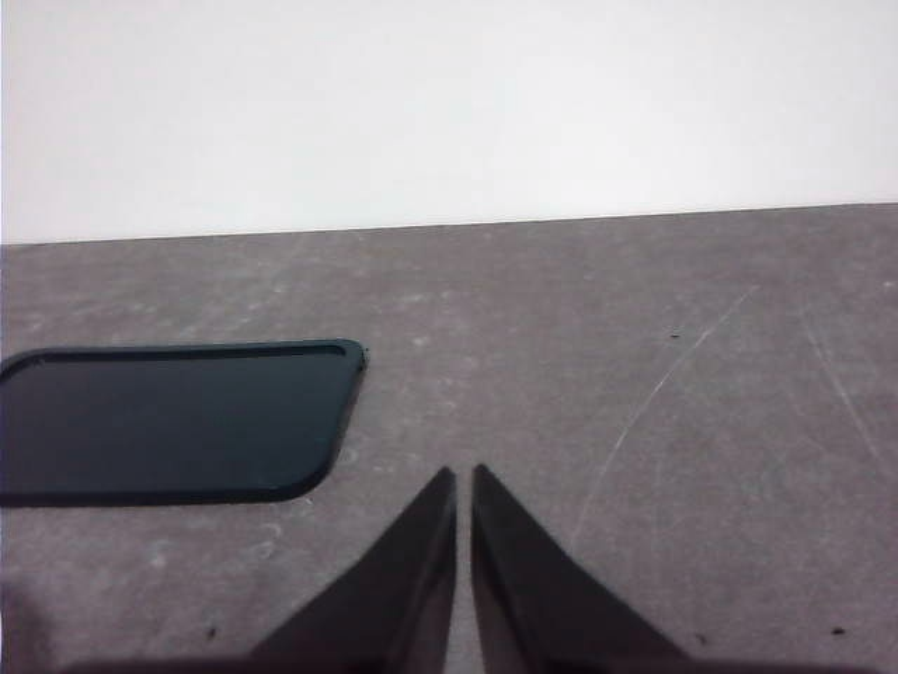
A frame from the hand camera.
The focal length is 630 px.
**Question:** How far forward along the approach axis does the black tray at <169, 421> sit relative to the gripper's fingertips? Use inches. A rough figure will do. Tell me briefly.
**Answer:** About 10 inches, forward only.

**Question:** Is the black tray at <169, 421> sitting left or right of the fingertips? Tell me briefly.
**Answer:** Left, judging by the image.

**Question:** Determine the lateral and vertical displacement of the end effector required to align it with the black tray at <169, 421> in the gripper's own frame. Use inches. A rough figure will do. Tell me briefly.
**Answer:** Move the gripper 7 inches left and 5 inches down.

